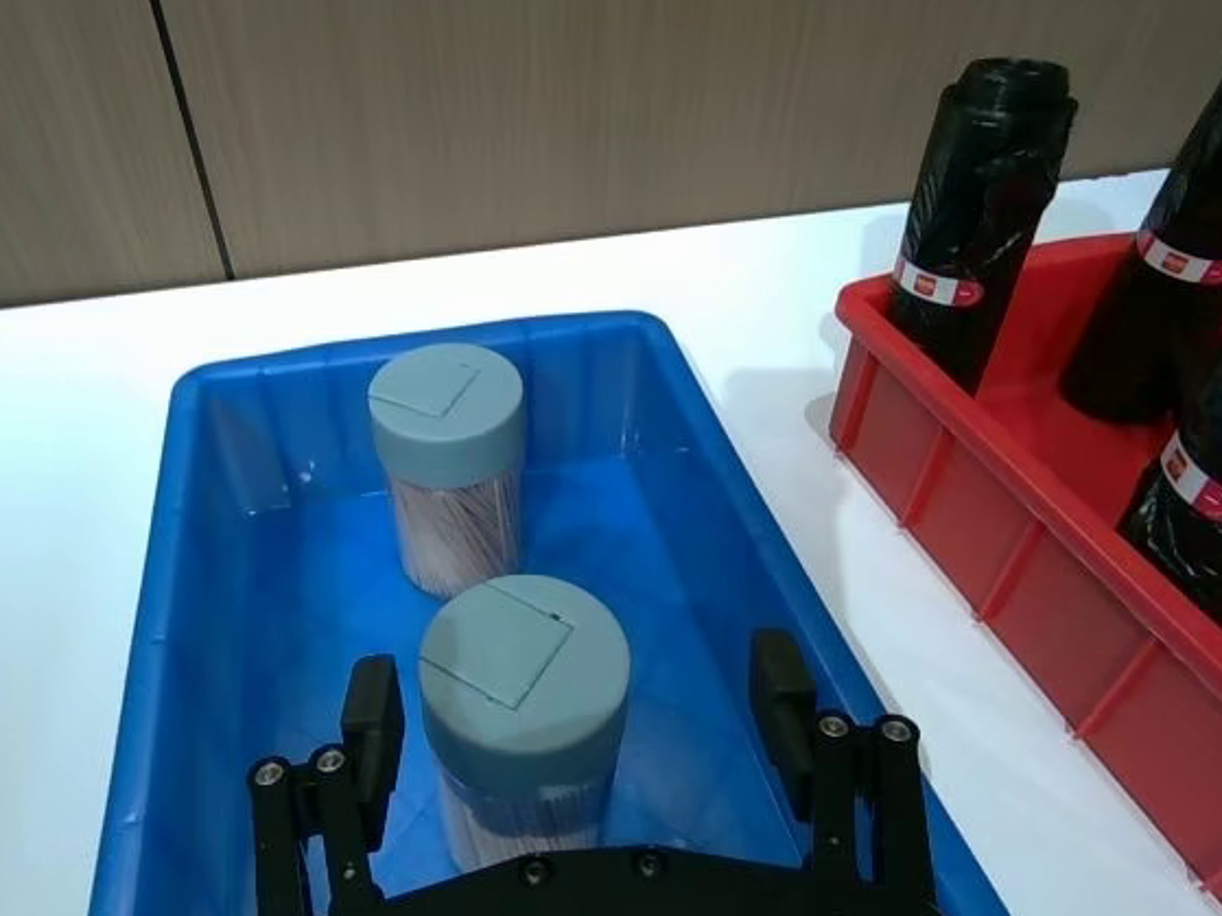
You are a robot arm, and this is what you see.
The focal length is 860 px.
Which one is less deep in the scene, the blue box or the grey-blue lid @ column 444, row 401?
The closer one is the grey-blue lid.

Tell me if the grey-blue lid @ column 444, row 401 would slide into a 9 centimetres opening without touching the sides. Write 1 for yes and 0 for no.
1

